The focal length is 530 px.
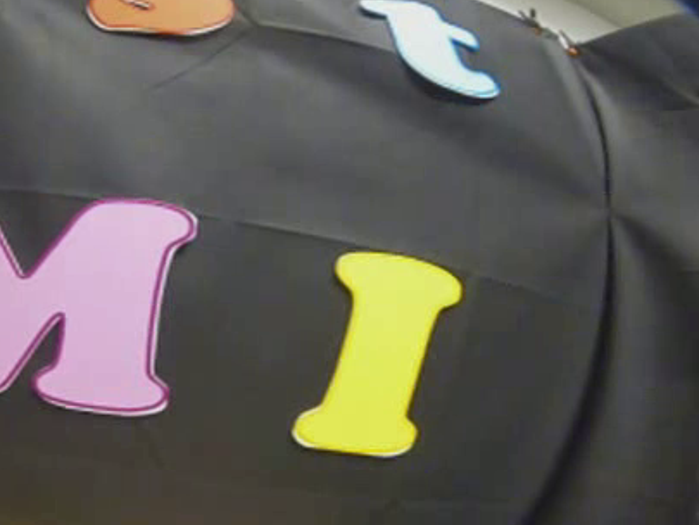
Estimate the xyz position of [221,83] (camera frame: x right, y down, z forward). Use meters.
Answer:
(-0.128, -0.269, 0.635)

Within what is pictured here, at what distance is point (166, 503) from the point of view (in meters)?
0.562

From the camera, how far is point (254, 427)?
603 mm

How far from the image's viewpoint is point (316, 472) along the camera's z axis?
0.633 metres

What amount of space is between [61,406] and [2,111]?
0.438 meters

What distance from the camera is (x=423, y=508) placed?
69.6cm

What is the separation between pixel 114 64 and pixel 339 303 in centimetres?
43.8

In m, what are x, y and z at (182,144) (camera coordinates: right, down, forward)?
(-0.183, -0.166, 0.601)

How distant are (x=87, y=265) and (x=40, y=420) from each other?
22.5 centimetres

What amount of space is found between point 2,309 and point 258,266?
309mm

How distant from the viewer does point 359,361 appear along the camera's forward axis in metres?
0.654

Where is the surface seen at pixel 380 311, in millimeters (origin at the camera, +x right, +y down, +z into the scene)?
(39, 67, 667)

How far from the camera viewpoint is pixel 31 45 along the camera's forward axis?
21.73 inches

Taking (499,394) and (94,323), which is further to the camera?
(499,394)

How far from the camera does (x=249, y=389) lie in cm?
60.2

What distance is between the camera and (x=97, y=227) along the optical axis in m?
0.548

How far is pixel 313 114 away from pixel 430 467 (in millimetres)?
549

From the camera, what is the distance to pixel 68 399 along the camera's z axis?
0.523 metres

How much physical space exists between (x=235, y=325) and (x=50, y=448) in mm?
287

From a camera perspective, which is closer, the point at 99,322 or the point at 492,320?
the point at 99,322
